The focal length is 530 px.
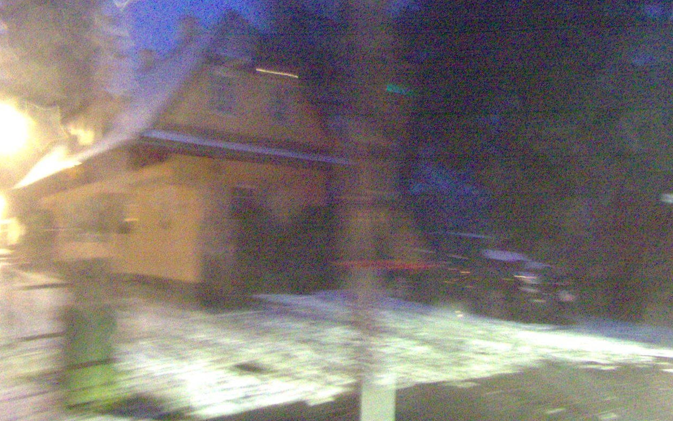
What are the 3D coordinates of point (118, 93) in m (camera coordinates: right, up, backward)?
(-1.91, 0.98, -4.60)

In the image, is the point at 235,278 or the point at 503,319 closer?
the point at 503,319

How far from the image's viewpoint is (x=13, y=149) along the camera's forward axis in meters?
39.0

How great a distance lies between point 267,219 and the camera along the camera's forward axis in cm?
1267

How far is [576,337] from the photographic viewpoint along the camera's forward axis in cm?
869

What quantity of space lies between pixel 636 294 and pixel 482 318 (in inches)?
147

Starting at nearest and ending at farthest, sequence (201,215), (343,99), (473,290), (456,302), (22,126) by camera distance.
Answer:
(343,99)
(473,290)
(456,302)
(201,215)
(22,126)

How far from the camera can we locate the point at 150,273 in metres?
16.5

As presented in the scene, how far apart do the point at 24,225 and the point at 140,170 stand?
20720mm

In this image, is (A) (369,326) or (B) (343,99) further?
(A) (369,326)

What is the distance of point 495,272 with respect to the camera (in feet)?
34.8

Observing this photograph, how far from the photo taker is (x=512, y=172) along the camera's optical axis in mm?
16325

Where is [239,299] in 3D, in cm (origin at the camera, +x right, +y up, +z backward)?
(-226, -198, -1213)

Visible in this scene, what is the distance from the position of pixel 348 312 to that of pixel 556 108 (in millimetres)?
8477

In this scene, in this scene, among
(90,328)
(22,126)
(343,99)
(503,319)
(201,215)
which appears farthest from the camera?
(22,126)

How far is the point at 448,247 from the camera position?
11683 mm

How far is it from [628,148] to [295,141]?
8.64 meters

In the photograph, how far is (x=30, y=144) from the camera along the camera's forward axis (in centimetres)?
3824

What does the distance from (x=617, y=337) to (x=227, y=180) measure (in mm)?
9852

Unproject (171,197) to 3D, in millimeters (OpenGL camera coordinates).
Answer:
(-4867, 375, -15458)

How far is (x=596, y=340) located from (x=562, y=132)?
27.5ft

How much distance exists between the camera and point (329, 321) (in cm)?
921
